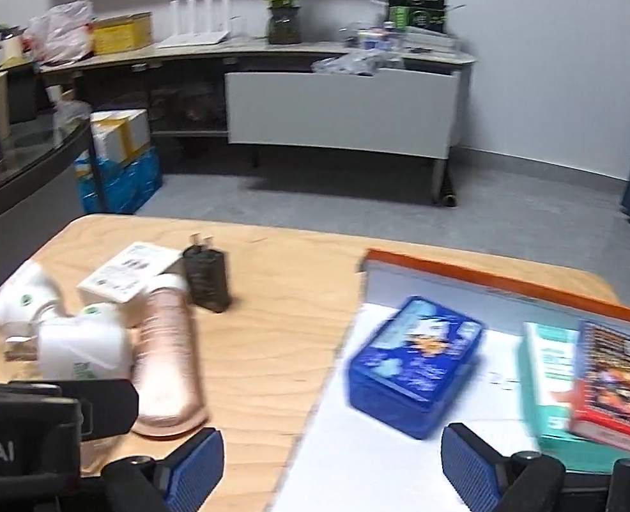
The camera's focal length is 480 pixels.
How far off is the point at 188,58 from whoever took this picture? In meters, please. approx. 1.322 m
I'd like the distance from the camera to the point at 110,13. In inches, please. approx. 62.4 in
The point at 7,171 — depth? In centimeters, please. approx. 51.0 cm
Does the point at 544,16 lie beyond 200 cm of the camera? no
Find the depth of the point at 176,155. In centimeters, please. approx. 173.6 cm
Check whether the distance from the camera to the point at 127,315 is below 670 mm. yes
